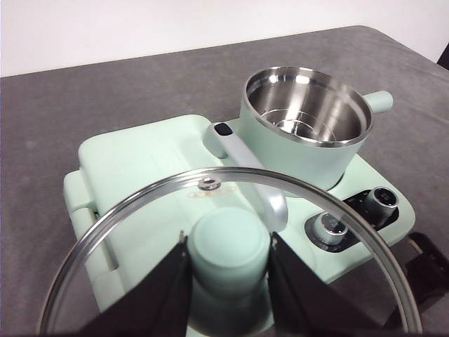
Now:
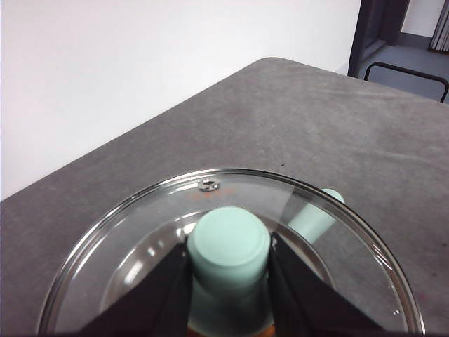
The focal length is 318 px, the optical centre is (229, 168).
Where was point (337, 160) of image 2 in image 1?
[395, 108]
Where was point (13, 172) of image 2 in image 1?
[162, 38]
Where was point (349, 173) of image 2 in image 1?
[400, 118]
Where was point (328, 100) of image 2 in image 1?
[404, 70]
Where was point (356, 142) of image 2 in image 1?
[415, 103]
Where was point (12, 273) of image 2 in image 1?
[155, 94]
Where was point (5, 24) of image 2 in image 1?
out of view
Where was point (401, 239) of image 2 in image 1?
[422, 164]
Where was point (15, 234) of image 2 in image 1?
[157, 76]
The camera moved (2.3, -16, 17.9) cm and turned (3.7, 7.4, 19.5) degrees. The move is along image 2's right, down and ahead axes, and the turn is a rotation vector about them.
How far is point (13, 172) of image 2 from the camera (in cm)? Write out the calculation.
Same point in image 1: (162, 38)
Lens distortion: small
Without the rotation = (162, 38) rotated by (-3.7, -7.4, -19.5) degrees = (83, 93)
Parallax in y = 93 − 172 = -79 px
Pixels from centre = 93 − 168 = -75 px
Depth = (focal length × move down − pixels from centre × move ahead) ÷ parallax = (318 × (-16) − (-75) × 17.9) ÷ (-79) = (-5088 − (-1342.5)) ÷ (-79) = -3745.5 ÷ (-79) = 47.4 cm
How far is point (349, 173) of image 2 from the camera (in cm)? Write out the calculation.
Same point in image 1: (400, 118)
Lens distortion: small
Without the rotation = (400, 118) rotated by (-3.7, -7.4, -19.5) degrees = (328, 97)
Parallax in y = 97 − 173 = -76 px
Pixels from centre = 97 − 168 = -71 px
Depth = (focal length × move down − pixels from centre × move ahead) ÷ parallax = (318 × (-16) − (-71) × 17.9) ÷ (-76) = (-5088 − (-1270.9)) ÷ (-76) = -3817.1 ÷ (-76) = 50.2 cm
